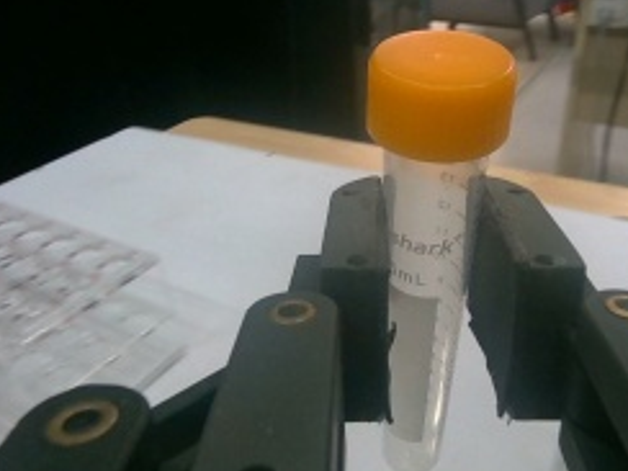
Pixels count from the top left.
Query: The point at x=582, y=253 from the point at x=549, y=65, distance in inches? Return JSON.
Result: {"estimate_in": 127.5}
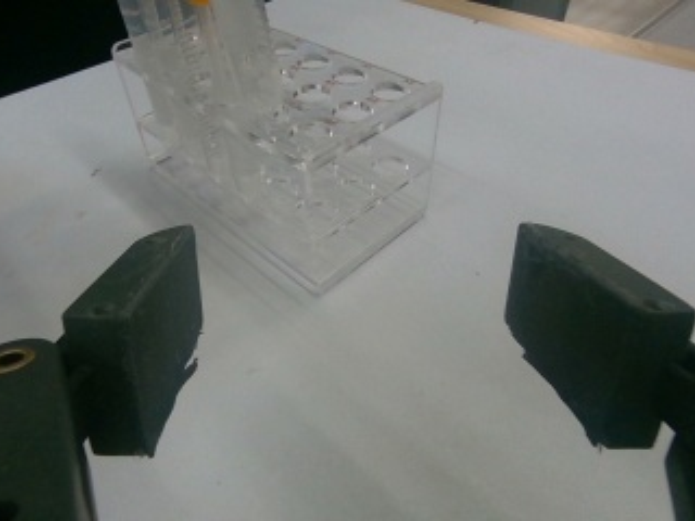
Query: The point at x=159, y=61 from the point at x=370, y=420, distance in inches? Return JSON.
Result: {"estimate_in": 7.4}
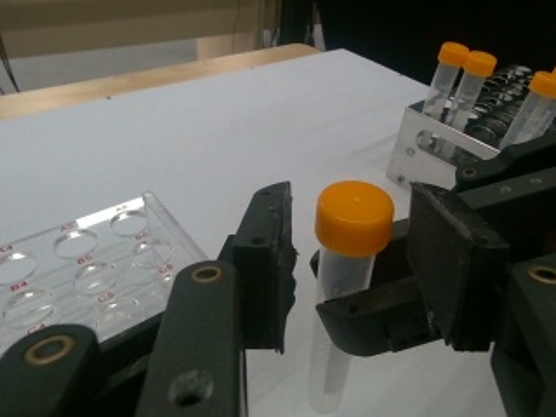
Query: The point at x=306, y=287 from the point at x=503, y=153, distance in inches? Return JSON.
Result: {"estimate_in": 6.0}
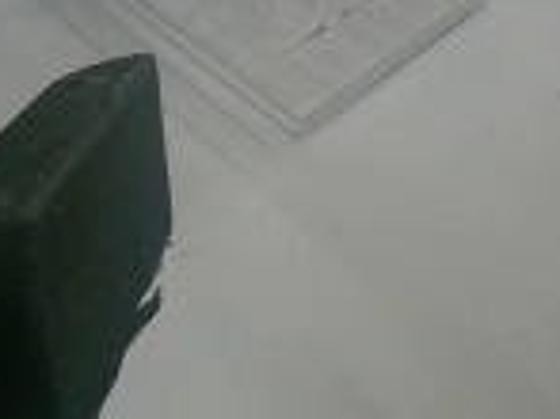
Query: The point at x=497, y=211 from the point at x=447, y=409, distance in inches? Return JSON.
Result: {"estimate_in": 2.1}
